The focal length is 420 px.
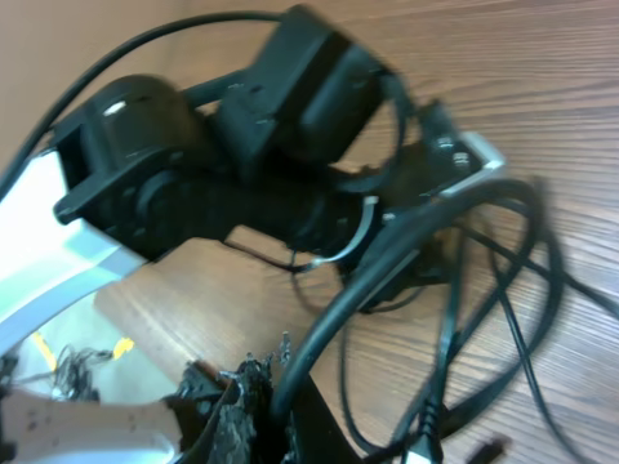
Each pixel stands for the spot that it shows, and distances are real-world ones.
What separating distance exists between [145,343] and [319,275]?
421 mm

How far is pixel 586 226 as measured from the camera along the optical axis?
39.6cm

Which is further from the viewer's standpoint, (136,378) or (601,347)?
(136,378)

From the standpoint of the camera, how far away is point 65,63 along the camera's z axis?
2.637 feet

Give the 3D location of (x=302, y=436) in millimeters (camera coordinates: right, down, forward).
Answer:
(-1, 30, 62)

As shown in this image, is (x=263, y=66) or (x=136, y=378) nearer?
(x=263, y=66)

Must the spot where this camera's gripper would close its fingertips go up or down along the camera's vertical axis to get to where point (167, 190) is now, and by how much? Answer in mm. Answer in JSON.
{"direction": "up", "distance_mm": 53}

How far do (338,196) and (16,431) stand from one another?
0.949ft

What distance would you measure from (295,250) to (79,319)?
89.9cm

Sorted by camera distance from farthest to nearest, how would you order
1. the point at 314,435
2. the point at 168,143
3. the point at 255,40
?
1. the point at 255,40
2. the point at 168,143
3. the point at 314,435

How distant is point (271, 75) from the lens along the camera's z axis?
0.207 meters

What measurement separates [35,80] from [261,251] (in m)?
0.584

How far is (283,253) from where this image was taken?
61.1cm

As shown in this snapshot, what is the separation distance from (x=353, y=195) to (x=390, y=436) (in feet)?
1.059

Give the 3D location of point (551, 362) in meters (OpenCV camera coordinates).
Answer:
(0.218, 0.118, 0.391)

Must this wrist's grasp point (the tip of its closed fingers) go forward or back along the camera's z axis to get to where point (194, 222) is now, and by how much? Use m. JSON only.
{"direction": "forward", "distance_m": 0.107}

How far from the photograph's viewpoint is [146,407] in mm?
427

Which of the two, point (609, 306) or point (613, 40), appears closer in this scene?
point (609, 306)

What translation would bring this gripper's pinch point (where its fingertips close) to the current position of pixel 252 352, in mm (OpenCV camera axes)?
(-79, 143, 517)

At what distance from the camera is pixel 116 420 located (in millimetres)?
381

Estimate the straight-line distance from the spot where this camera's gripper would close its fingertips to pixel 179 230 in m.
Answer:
0.127

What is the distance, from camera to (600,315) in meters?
0.377

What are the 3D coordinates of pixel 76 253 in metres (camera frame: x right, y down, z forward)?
(-0.110, 0.010, 0.191)

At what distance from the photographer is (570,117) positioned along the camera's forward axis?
16.54 inches

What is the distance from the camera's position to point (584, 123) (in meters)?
0.412

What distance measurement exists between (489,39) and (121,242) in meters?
0.470

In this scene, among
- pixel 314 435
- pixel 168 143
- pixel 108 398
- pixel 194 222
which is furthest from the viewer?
pixel 108 398
